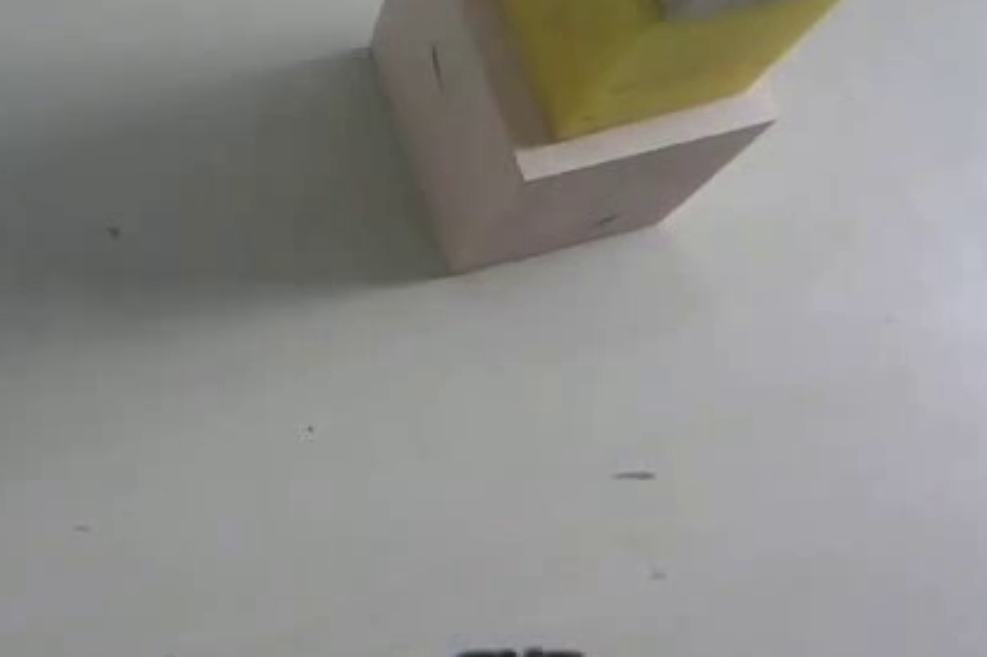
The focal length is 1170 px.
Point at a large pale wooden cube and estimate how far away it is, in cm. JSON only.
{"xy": [510, 192], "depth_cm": 31.4}
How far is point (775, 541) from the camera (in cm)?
38.9
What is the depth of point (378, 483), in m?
0.353
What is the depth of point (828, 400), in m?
0.406
